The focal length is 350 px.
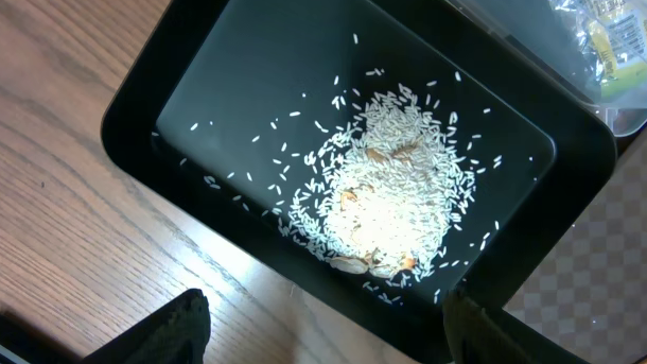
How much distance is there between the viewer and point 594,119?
20.4 centimetres

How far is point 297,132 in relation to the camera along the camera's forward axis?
0.793ft

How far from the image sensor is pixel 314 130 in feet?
0.79

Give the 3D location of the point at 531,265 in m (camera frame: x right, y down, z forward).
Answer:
(0.136, 0.055, 0.222)

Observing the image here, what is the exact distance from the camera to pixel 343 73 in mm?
236

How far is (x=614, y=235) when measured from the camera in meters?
0.25

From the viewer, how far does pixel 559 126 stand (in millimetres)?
229

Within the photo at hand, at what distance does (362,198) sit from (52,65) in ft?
0.78

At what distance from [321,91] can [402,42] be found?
0.208 ft

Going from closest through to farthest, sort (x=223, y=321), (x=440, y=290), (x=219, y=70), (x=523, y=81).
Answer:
1. (x=223, y=321)
2. (x=523, y=81)
3. (x=219, y=70)
4. (x=440, y=290)

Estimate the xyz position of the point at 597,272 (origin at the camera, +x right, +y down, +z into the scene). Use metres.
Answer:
(0.206, 0.068, 0.256)

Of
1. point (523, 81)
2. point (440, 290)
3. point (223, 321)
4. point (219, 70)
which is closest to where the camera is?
point (223, 321)

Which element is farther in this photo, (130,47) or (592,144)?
(130,47)

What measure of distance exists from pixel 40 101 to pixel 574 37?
364 mm

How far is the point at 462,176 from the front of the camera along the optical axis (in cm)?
24.5

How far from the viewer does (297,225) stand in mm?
252

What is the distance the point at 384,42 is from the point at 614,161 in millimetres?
159

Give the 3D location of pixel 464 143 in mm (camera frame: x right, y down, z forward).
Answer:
(99, -27, 242)

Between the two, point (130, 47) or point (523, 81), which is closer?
point (523, 81)

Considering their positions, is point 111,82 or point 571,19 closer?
point 571,19

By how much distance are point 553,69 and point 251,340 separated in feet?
0.96

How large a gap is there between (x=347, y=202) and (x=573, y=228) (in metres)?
0.17

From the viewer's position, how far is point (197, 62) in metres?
0.24
